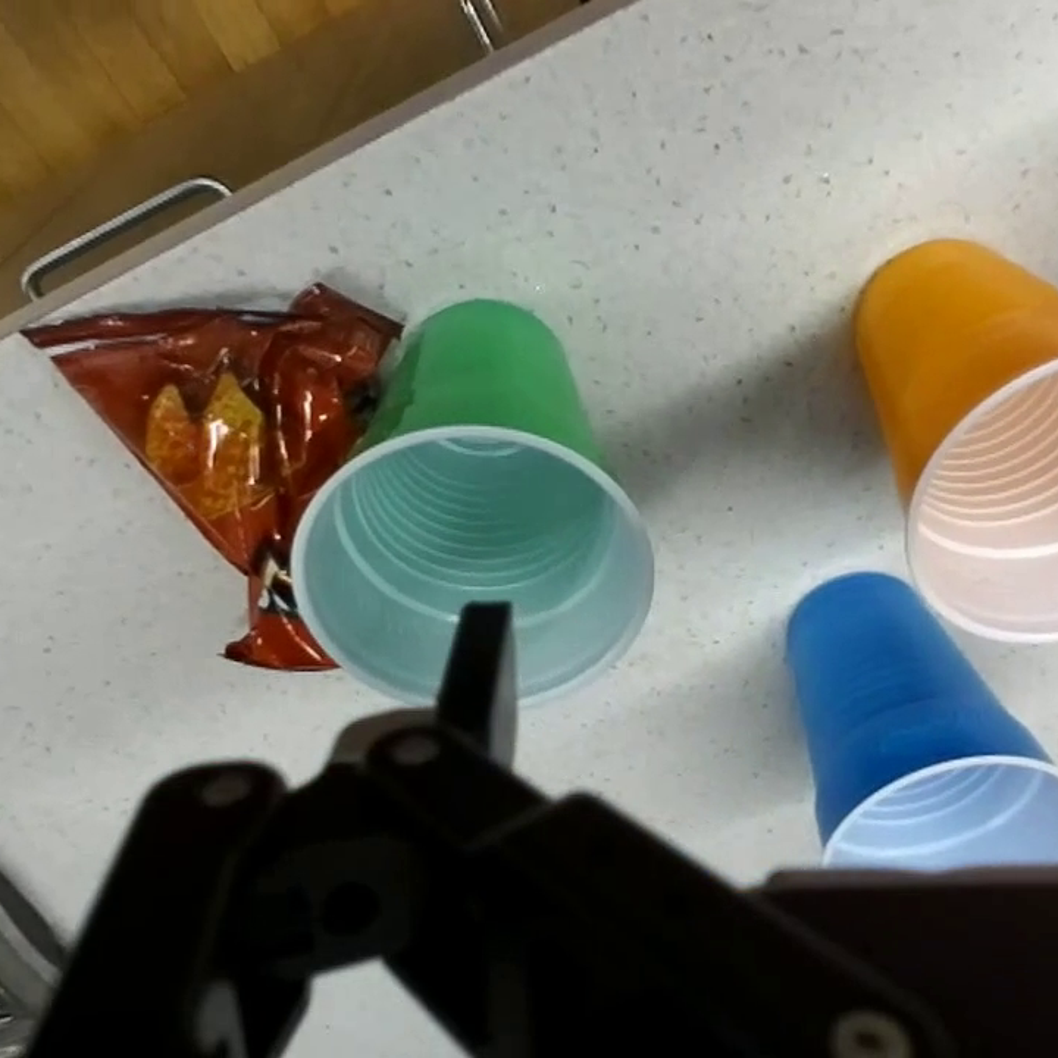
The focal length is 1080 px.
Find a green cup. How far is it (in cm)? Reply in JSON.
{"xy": [470, 512], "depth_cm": 34.2}
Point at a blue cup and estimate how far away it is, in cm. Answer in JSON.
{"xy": [902, 692], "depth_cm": 36.1}
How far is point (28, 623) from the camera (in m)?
0.414
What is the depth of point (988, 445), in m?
0.353
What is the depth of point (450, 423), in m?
0.248
